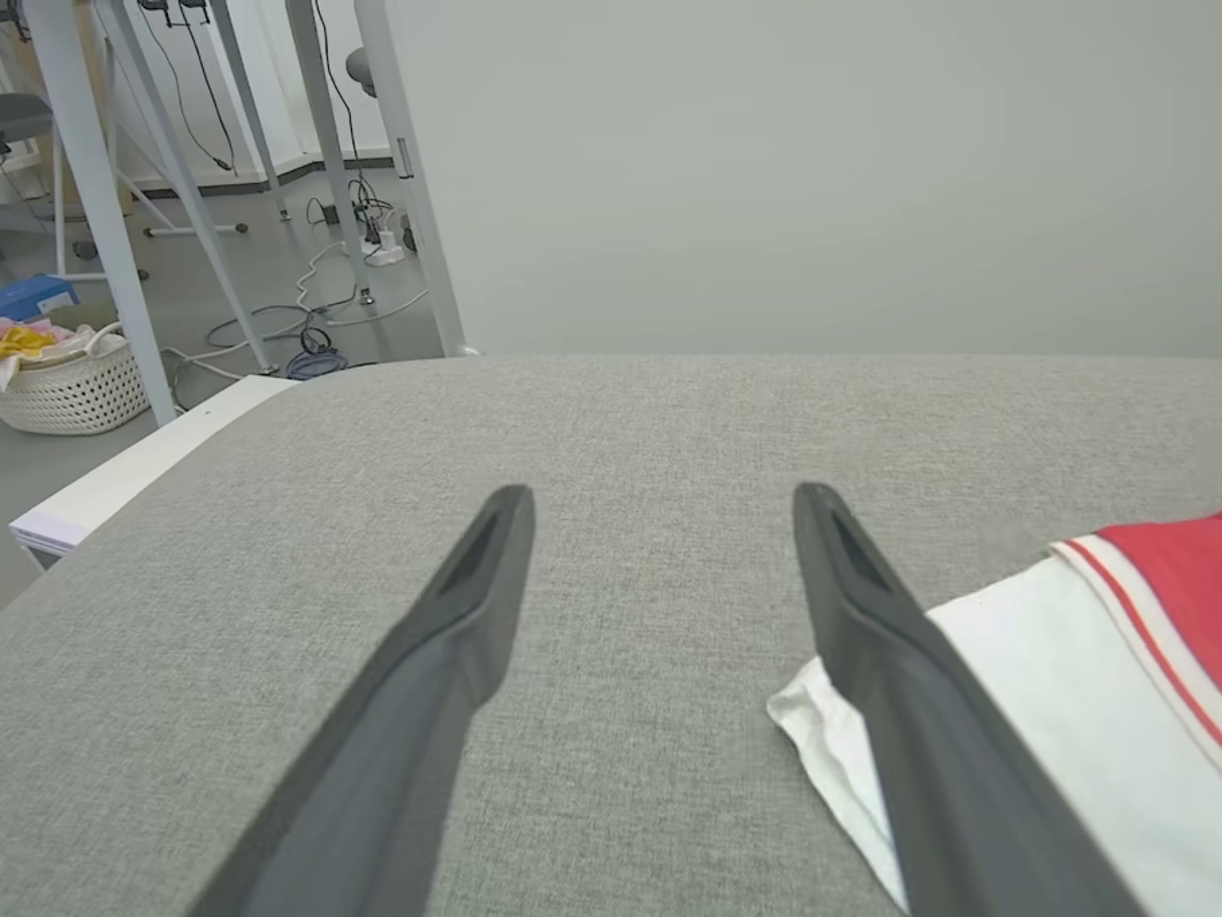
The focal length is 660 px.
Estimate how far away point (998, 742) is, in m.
0.062
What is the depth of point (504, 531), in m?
0.093
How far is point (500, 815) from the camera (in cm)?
18.1
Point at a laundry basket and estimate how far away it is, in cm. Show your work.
Location: (77, 394)
Endpoints: (51, 362), (83, 435)
Apparent size = sqrt((83 - 51)^2 + (435 - 362)^2) = 80 px
Actual size ≈ 13.3 cm
Depth = focal length * actual size / apparent size = 660 * 13.3 / 80 = 109.7 cm
